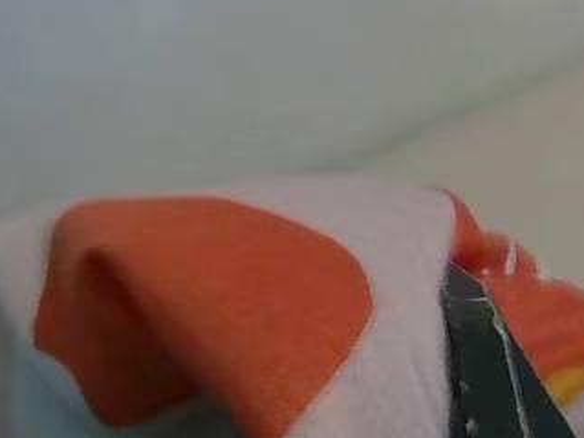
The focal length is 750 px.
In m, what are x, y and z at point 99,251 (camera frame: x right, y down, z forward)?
(-0.020, 0.003, 0.080)

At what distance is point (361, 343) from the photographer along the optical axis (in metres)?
0.065

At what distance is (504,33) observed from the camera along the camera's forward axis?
2.860ft

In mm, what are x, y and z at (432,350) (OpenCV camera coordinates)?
(13, 12, 67)

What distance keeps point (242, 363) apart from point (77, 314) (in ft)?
0.089

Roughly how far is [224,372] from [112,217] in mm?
28

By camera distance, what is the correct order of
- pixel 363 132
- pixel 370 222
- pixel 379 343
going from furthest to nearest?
pixel 363 132 → pixel 370 222 → pixel 379 343

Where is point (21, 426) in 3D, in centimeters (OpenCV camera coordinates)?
(-3.2, 2.5, 9.4)

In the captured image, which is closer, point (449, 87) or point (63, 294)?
point (63, 294)

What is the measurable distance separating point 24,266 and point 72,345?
0.014 metres

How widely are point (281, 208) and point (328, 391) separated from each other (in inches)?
1.14

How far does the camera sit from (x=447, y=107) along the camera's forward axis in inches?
34.36

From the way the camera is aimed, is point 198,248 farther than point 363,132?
No

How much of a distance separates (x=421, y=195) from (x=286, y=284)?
0.037m

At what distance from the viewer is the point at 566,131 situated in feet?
2.948

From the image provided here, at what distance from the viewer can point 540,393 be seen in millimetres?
65

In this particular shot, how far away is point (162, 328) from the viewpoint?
0.072m

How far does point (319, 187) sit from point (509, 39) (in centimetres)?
85.5

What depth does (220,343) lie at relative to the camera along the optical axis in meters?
0.066

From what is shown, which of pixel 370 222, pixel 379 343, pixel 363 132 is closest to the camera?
pixel 379 343

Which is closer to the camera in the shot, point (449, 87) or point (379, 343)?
point (379, 343)

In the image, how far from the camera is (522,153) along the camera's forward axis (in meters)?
0.877

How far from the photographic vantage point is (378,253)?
7.7cm
